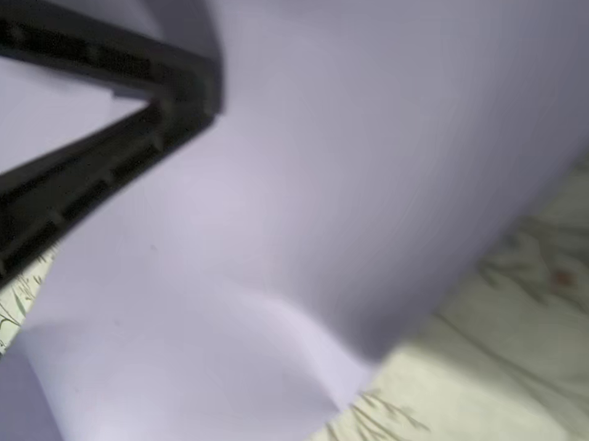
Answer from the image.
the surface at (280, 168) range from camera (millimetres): 100
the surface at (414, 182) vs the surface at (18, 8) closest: surface at (18, 8)
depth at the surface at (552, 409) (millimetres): 98
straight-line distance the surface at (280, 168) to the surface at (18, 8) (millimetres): 60
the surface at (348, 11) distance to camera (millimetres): 83
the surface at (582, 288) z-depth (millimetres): 88
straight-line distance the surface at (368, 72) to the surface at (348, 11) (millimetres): 11
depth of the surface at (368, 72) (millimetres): 86
